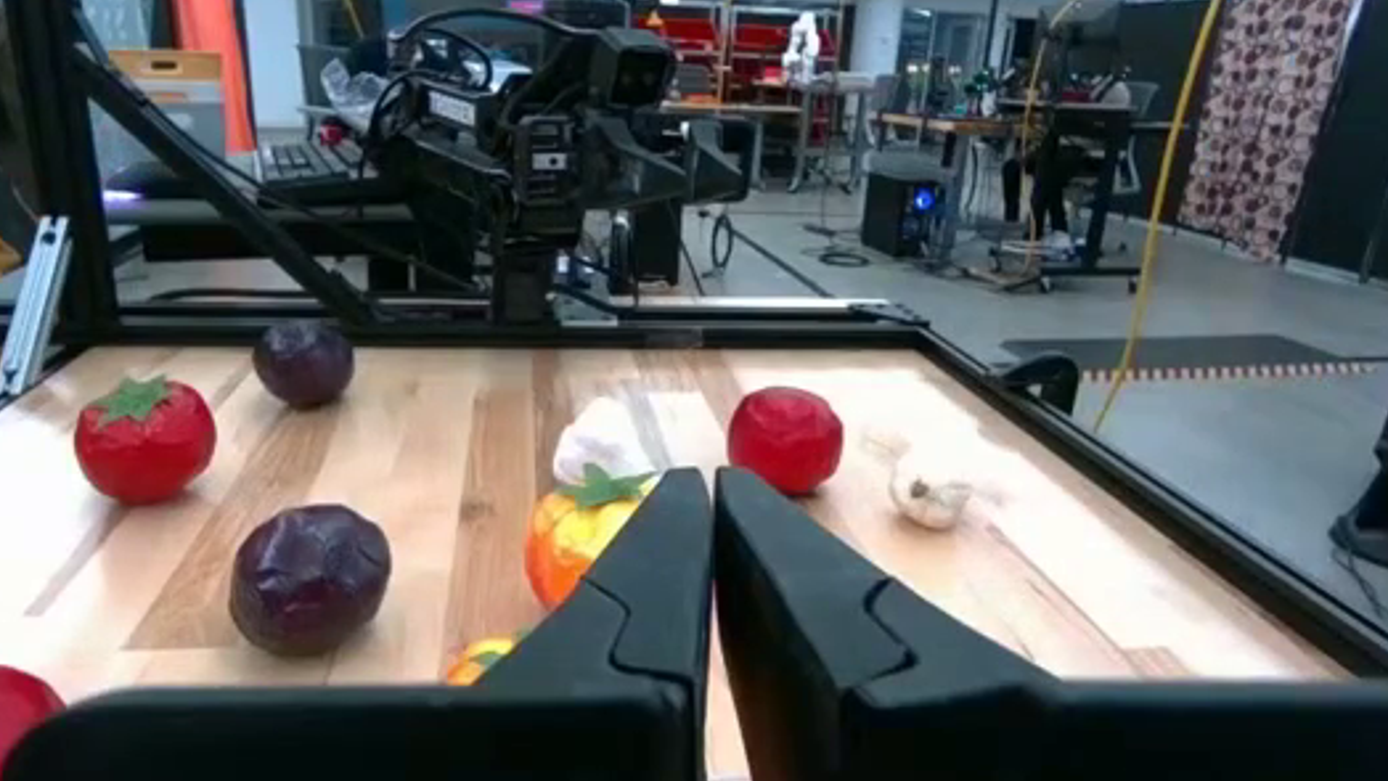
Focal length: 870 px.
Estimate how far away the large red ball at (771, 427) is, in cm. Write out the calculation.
Real size ≈ 6.6 cm
Opposite edges: (737, 407), (835, 465)
Size in pixels = √((835 - 737)² + (465 - 407)²) = 114 px
Distance = focal length · real size / size in pixels = 870 · 6.6 / 114 = 50.4 cm
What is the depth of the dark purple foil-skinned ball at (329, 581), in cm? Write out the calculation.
Real size ≈ 6.4 cm
Opposite edges: (231, 581), (388, 581)
Size in pixels = 388 - 231 = 157 px
Distance = focal length · real size / size in pixels = 870 · 6.4 / 157 = 35.5 cm
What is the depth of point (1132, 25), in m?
4.970
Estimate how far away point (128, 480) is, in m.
0.473
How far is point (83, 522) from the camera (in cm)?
47.8
